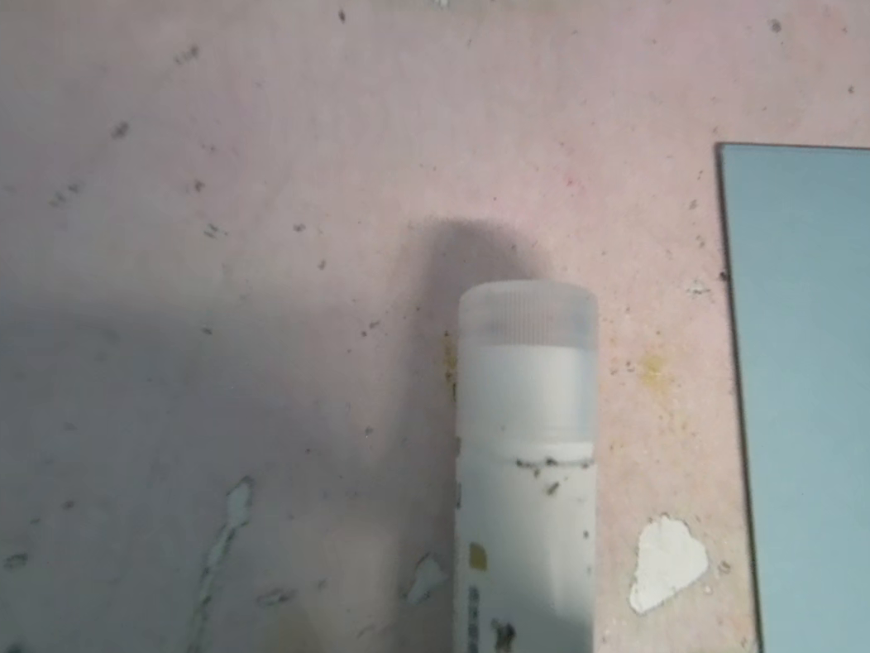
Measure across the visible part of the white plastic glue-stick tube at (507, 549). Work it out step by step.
Actual size ≈ 2.3 cm
Edges: (455, 549), (595, 550)
Size in pixels = √((595 − 455)² + (550 − 549)²) = 140 px
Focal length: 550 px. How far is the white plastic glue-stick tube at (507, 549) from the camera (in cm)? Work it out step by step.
Depth = focal length × actual size ÷ size in pixels = 550 × 2.3 ÷ 140 = 9.0 cm
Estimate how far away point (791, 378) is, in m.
0.14
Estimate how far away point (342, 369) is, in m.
0.10
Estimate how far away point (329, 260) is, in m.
0.10
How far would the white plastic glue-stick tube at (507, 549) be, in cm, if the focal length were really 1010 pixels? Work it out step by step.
Depth = focal length × actual size ÷ size in pixels = 1010 × 2.3 ÷ 140 = 16.6 cm
